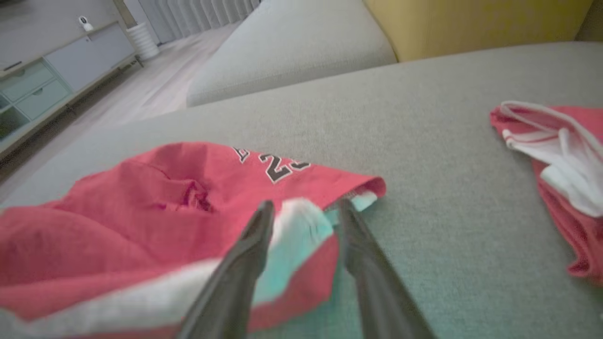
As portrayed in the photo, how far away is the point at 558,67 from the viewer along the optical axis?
0.834 ft

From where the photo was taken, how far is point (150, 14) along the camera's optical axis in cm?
316.2

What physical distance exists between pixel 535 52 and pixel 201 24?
4.040 metres

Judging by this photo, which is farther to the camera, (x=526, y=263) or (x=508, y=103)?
(x=508, y=103)

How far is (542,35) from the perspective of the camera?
38.9 centimetres

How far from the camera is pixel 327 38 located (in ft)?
1.857

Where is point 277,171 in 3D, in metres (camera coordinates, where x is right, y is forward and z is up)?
(-0.019, 0.174, 0.012)

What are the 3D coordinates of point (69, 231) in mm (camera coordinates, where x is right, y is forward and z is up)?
(-158, 152, -30)

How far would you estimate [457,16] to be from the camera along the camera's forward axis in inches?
15.36

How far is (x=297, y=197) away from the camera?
0.163 m

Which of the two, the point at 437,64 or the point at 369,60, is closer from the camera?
the point at 437,64

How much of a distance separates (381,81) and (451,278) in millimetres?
266

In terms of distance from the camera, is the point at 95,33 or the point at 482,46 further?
the point at 95,33

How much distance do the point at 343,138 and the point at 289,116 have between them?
9.0 cm

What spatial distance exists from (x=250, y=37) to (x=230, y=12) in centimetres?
318.5

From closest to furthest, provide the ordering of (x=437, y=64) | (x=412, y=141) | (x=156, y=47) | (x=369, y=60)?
(x=412, y=141), (x=437, y=64), (x=369, y=60), (x=156, y=47)

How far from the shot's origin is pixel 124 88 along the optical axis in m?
2.156

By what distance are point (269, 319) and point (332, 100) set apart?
25.9cm

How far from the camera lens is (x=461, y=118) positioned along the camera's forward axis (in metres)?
0.221

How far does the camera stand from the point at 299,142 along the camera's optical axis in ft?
0.824

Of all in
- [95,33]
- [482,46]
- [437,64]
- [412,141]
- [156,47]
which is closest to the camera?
[412,141]

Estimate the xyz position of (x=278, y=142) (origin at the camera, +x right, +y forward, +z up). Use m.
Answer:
(-0.026, 0.259, 0.051)

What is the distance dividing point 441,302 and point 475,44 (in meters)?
0.499
